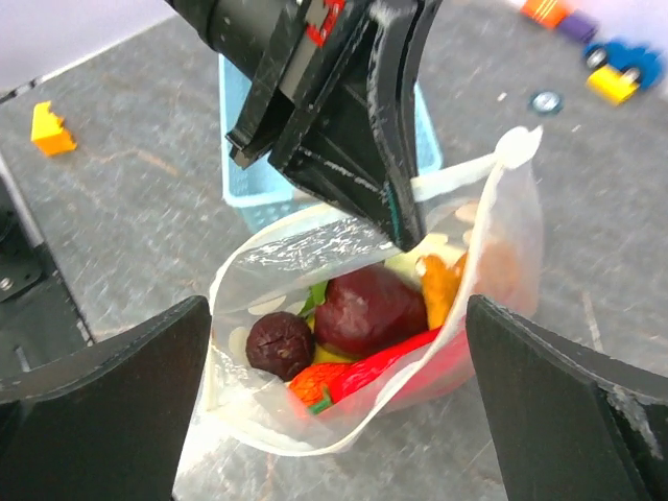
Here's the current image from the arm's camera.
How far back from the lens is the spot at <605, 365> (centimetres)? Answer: 8.8 cm
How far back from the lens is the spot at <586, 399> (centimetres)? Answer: 7.7 cm
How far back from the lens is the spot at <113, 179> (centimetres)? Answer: 56.1 cm
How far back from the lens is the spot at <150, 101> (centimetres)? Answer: 62.3 cm
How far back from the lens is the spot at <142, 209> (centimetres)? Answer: 53.4 cm
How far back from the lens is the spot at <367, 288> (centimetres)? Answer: 30.6 cm
